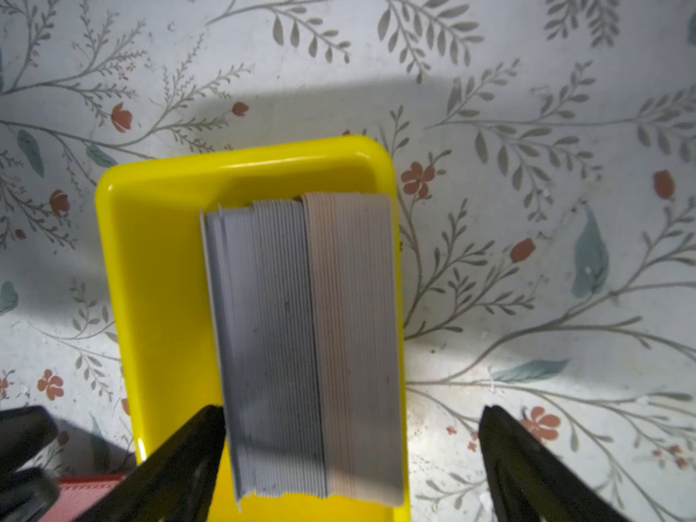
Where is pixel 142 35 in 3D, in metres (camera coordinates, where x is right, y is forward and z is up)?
(-0.089, 0.128, 0.091)

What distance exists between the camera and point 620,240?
104mm

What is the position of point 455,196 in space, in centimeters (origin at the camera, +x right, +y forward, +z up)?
(4.2, 11.3, 2.3)

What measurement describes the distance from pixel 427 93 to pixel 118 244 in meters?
0.114

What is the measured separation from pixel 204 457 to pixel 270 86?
12.4 centimetres

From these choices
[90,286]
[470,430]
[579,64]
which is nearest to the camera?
[579,64]

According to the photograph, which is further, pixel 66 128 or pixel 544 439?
pixel 66 128

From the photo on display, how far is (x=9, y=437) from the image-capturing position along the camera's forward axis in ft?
0.308

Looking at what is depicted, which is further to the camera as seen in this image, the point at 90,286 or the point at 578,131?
the point at 90,286

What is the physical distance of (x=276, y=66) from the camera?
0.119 meters

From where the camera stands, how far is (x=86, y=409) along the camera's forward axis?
0.532 feet

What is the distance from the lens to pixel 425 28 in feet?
0.350

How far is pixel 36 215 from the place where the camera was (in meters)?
0.151

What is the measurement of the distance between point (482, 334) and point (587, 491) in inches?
2.37

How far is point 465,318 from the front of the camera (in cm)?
11.8

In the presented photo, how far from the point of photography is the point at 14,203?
0.153 metres

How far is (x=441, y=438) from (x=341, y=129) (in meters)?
0.129

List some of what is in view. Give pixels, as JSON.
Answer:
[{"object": "yellow tray", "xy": [154, 272]}]
